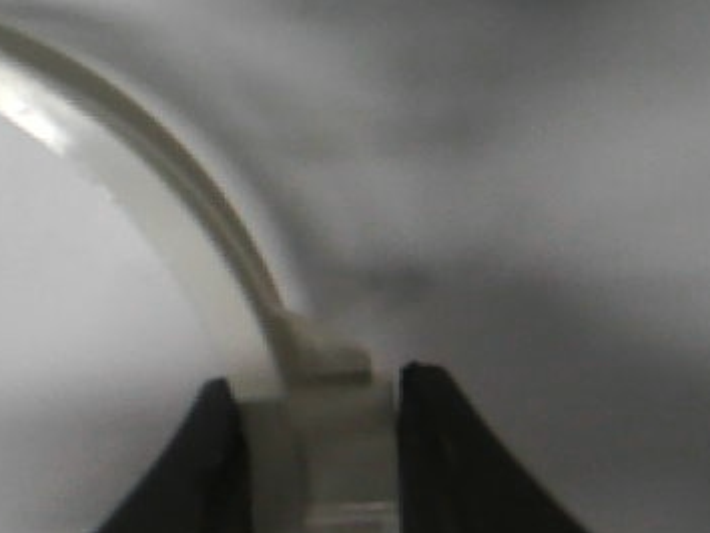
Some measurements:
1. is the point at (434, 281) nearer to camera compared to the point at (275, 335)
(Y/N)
N.
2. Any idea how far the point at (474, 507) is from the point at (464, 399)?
23 millimetres.
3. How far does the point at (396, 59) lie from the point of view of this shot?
140 millimetres.
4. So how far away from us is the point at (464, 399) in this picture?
107 millimetres.
